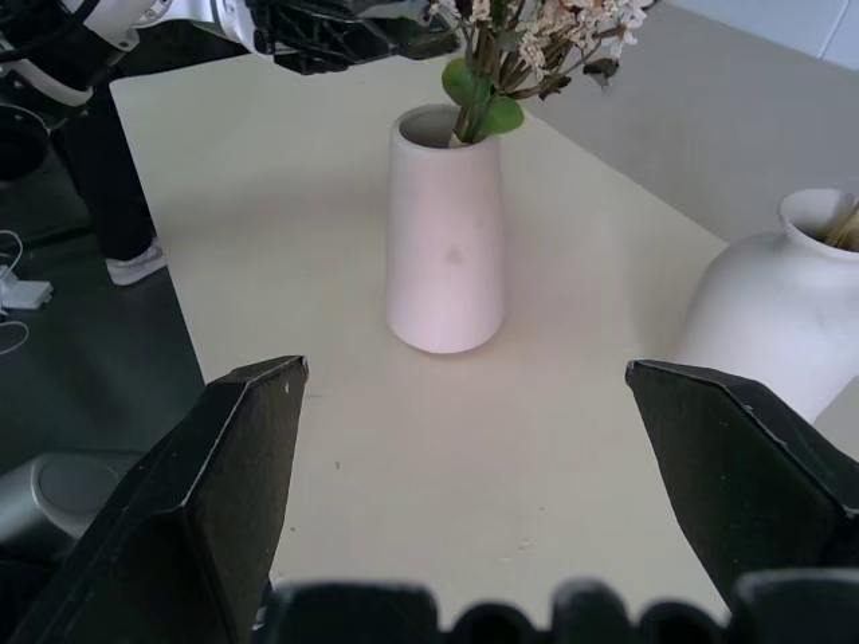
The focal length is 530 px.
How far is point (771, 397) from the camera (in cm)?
7.3
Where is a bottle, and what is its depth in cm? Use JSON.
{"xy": [792, 307], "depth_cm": 22.1}
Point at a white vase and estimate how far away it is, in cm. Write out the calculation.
Pixel: (446, 235)
Edge pixels: (443, 353), (450, 105)
Size in the image = sqrt((450 - 443)**2 + (353 - 105)**2) = 248 px
True size ~ 14.8 cm
Distance from the camera = focal length * true size / size in the image = 530 * 14.8 / 248 = 31.6 cm
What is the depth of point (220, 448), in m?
0.07
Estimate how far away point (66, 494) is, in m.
0.39
